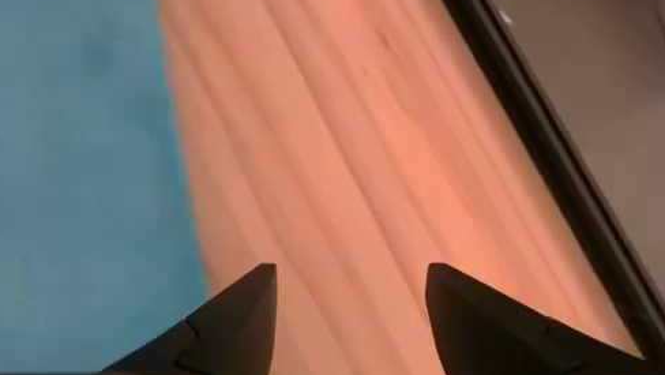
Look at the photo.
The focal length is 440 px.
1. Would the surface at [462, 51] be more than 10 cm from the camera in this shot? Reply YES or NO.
YES.
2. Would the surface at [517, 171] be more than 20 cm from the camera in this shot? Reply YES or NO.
YES.
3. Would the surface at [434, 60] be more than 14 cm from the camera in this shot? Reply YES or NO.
YES.
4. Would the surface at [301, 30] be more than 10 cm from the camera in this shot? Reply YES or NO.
YES.
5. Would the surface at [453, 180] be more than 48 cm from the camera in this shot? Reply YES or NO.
NO.
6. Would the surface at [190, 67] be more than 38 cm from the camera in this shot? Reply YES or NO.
NO.
